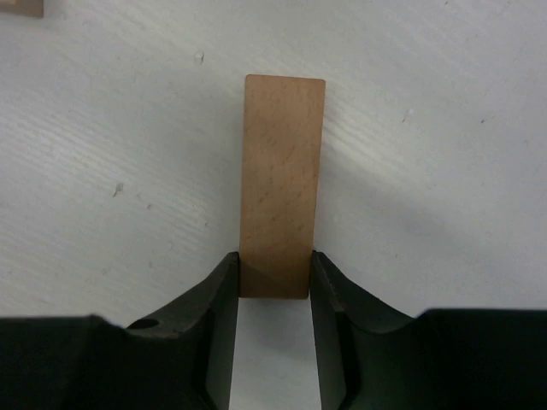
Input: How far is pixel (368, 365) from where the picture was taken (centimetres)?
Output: Approximately 5.7 cm.
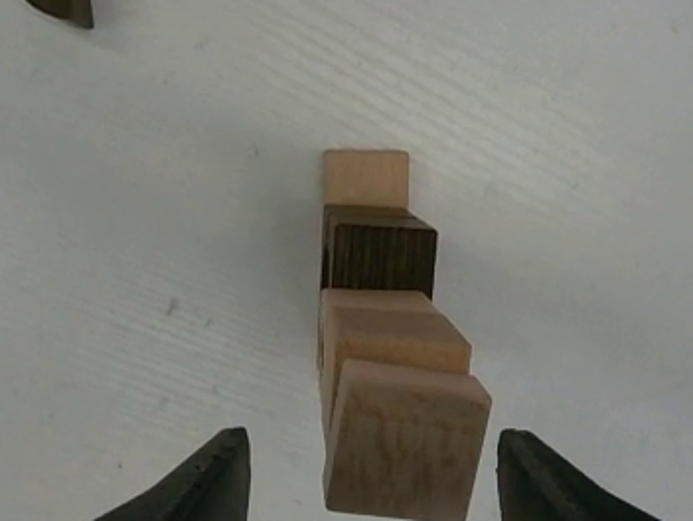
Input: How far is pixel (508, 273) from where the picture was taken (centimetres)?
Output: Approximately 30.1 cm.
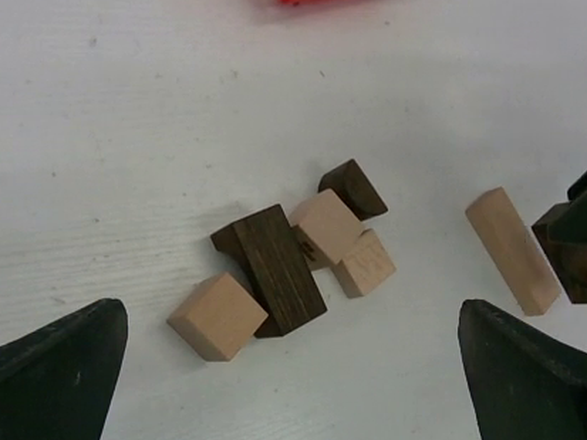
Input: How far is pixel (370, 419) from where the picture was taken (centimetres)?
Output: Approximately 31.3 cm.
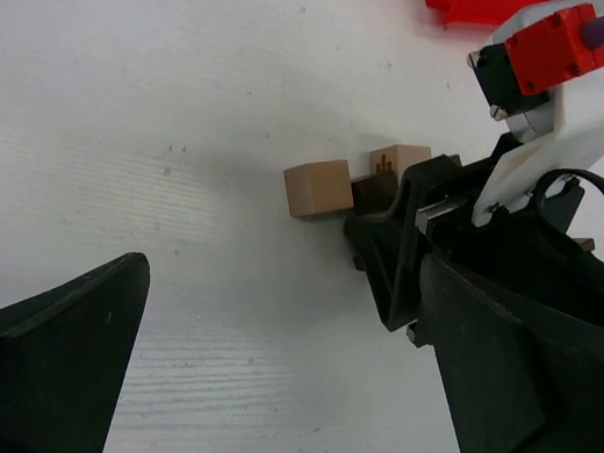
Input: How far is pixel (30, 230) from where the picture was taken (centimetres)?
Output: Approximately 22.2 cm.
